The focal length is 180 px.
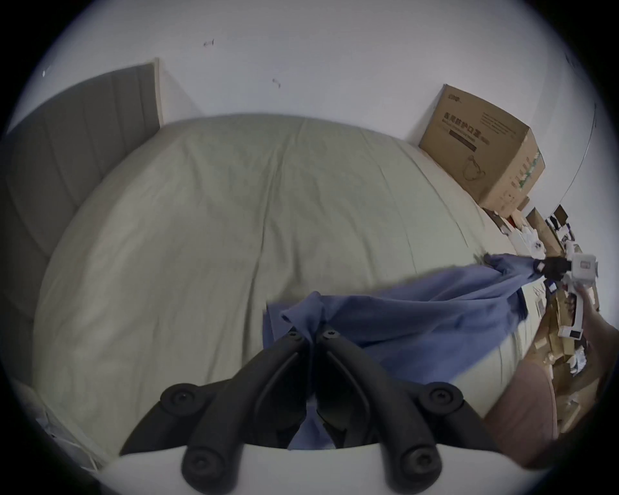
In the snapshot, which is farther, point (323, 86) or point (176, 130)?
point (323, 86)

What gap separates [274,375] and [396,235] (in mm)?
311

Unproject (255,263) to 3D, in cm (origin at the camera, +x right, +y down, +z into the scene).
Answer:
(-6.7, 1.9, 21.9)

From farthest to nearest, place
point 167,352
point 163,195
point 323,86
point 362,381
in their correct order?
point 323,86, point 163,195, point 167,352, point 362,381

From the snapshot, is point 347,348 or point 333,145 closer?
point 347,348

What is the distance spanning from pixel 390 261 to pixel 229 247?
236 millimetres

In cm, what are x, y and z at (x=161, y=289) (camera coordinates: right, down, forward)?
(-17.8, 4.9, 17.0)

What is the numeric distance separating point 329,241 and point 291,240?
0.056 m

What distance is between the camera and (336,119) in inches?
31.95

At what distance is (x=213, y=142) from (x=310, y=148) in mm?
274

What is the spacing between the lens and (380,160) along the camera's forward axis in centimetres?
52.4

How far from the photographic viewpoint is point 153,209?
235 mm

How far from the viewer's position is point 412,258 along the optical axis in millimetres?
283

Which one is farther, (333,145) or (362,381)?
(333,145)

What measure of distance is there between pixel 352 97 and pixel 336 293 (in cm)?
98.4

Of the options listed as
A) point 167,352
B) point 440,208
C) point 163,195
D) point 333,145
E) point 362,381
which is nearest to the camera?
point 362,381

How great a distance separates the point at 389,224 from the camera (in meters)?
0.322

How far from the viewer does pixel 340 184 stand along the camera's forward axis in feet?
1.207

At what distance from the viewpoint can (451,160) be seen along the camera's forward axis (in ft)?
2.409

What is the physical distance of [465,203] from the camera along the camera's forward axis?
1.803 ft

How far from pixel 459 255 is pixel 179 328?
51.4 centimetres

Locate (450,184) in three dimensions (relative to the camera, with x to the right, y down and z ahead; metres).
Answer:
(0.633, -0.289, 0.632)

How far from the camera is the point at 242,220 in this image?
258mm
